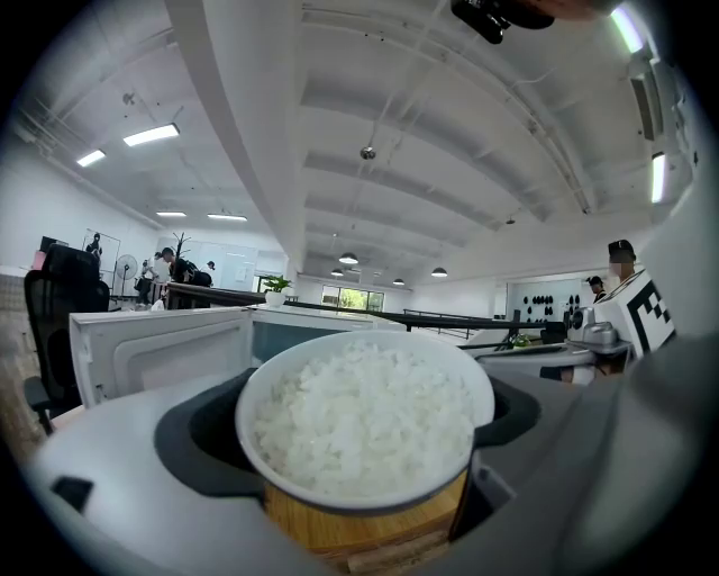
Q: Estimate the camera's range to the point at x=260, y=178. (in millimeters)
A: Close to 1454 mm.
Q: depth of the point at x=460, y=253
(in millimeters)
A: The depth is 5387 mm.
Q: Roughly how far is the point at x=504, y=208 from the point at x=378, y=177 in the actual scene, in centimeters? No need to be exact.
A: Around 319 cm, point to point.
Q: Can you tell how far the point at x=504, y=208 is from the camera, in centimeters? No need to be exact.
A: 316 cm or so.
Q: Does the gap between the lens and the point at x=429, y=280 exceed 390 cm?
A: yes
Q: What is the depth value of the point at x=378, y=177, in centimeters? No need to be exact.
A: That's 308 cm.
